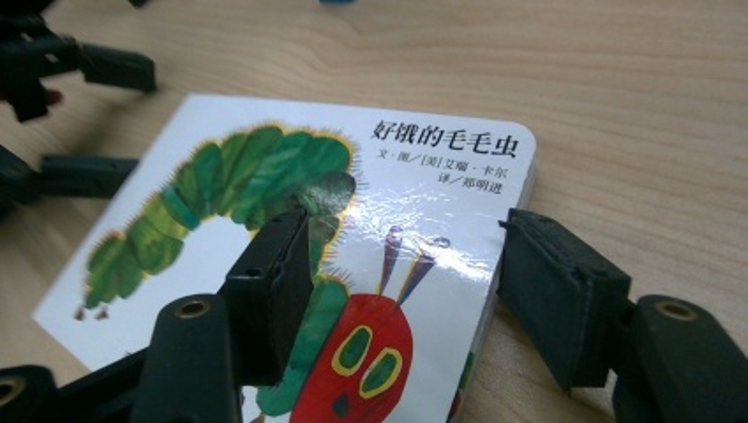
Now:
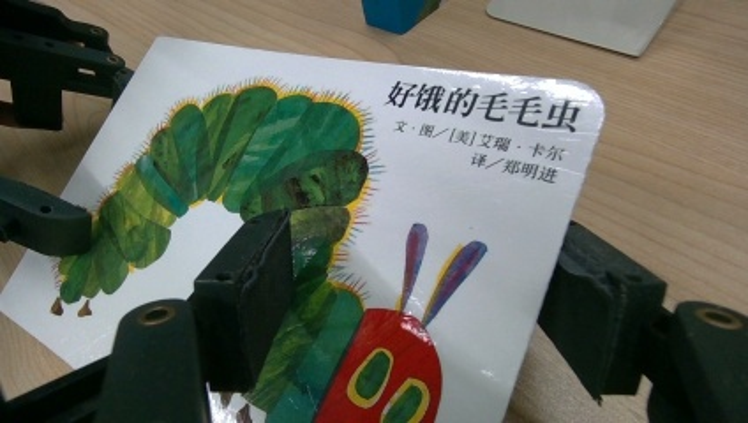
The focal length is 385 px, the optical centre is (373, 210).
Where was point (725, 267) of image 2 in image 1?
[694, 141]
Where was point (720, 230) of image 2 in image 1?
[686, 106]
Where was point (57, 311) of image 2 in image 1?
[78, 316]
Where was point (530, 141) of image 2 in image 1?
moved
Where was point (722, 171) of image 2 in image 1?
[685, 47]
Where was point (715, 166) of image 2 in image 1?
[677, 44]
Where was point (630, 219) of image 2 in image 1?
[591, 118]
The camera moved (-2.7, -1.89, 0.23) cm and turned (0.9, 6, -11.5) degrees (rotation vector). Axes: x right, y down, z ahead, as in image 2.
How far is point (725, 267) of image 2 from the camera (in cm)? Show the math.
Match in image 1: (694, 141)
Lens distortion: small
Without the rotation = (694, 141) rotated by (-0.9, -6, 11.5) degrees = (637, 209)
Disparity in x = 637 − 725 = -88 px
Pixels from centre = 637 − 373 = 264 px
Depth = (focal length × move right − pixels from centre × move ahead) / disparity = (385 × (-2.7) − 264 × 0.23) / (-88) = (-1039.5 − 60.72) / (-88) = -1100.22 / (-88) = 12.5 cm
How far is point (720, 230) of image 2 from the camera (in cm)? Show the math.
Match in image 1: (686, 106)
Lens distortion: small
Without the rotation = (686, 106) rotated by (-0.9, -6, 11.5) degrees = (636, 176)
Disparity in x = 636 − 720 = -84 px
Pixels from centre = 636 − 373 = 263 px
Depth = (focal length × move right − pixels from centre × move ahead) / disparity = (385 × (-2.7) − 263 × 0.23) / (-84) = (-1039.5 − 60.49) / (-84) = -1099.99 / (-84) = 13.1 cm
